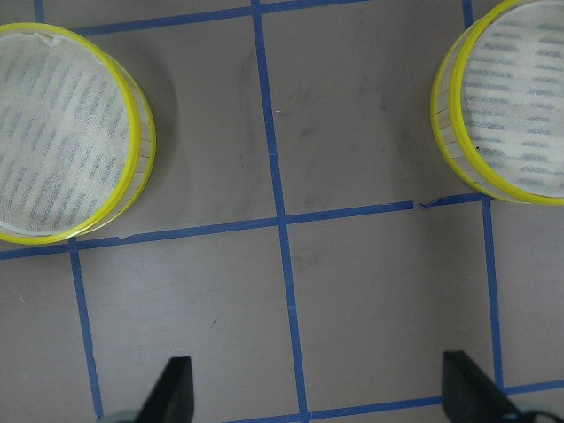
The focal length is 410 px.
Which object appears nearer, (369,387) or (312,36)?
(312,36)

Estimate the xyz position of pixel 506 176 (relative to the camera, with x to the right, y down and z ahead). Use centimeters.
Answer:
(24.7, -3.8, 45.2)

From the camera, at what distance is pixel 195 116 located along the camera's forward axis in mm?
469

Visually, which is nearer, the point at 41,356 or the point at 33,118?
the point at 33,118

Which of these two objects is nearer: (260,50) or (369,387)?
(260,50)

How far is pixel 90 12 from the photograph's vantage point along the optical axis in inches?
18.04

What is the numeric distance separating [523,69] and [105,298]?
538mm

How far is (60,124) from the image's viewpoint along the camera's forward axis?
1.454 ft

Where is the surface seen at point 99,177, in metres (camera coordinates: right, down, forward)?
(-0.198, -0.037, 0.448)

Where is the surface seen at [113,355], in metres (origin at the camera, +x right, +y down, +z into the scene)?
(-0.200, 0.171, 0.491)

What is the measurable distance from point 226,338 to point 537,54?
473 mm

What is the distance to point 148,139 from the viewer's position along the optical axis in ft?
1.414

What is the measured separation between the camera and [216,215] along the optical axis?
0.478 m

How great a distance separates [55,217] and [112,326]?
14.3 centimetres

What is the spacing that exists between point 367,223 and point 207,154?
20.0cm

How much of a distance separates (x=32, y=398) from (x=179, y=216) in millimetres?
286

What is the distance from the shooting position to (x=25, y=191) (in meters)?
0.446

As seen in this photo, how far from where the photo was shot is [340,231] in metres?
0.480

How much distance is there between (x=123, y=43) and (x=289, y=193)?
9.86 inches

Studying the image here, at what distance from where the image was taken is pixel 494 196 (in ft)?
1.489

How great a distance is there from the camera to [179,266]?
48.3cm
